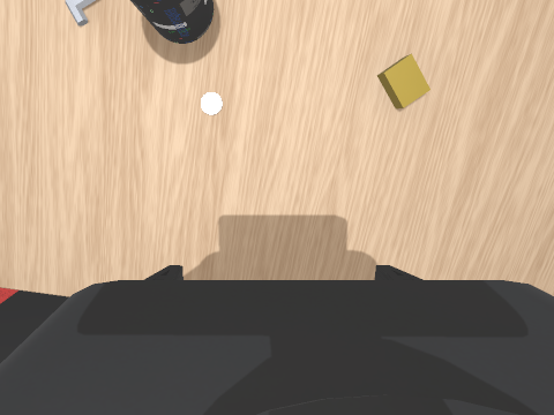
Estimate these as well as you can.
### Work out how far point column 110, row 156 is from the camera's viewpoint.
27.6 cm

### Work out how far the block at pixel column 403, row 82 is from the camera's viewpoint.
27.6 cm

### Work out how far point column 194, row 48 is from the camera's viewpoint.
26.4 cm

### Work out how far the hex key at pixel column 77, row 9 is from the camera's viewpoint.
23.9 cm

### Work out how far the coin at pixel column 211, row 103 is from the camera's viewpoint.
27.4 cm

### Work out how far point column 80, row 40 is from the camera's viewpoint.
25.1 cm

